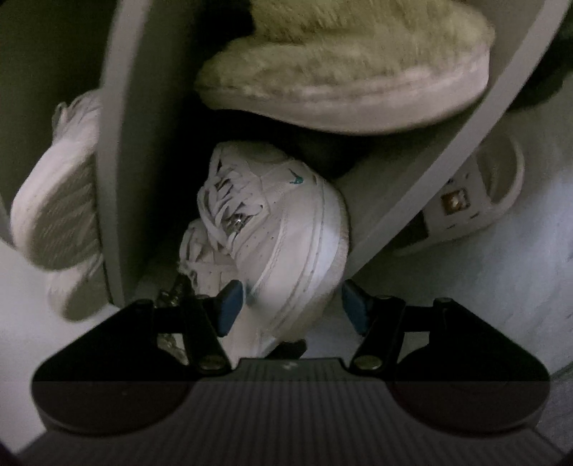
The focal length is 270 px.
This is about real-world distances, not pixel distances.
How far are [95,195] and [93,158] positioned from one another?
1.20 inches

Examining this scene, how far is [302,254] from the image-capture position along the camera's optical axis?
0.438 ft

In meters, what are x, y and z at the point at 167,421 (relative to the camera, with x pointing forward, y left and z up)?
(0.037, 0.024, -0.037)

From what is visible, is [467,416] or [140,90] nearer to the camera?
[467,416]

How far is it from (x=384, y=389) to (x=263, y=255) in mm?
101

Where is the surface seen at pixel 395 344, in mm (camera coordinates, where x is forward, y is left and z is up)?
(66, -29, -32)

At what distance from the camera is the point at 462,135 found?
0.352ft

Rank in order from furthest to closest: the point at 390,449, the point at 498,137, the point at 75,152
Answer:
the point at 498,137 > the point at 75,152 > the point at 390,449

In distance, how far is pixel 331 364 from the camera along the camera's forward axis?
5.7 cm

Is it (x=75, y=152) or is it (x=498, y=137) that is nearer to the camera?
(x=75, y=152)

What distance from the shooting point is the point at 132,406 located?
0.039 meters

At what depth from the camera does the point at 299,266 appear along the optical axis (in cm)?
13.3

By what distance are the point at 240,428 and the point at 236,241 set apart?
0.118 metres

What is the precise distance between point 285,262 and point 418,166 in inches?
3.40

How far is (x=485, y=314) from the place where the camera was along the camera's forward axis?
0.700 ft

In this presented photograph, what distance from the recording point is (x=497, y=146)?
8.75 inches

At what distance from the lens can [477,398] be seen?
38 millimetres

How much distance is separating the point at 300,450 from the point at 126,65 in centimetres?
16.3

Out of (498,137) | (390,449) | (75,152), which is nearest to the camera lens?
(390,449)

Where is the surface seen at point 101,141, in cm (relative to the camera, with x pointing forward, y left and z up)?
(12.3, 11.5, 5.3)

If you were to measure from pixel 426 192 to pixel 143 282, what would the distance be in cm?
28.7

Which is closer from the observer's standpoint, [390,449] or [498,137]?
[390,449]

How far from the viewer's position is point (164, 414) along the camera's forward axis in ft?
0.127
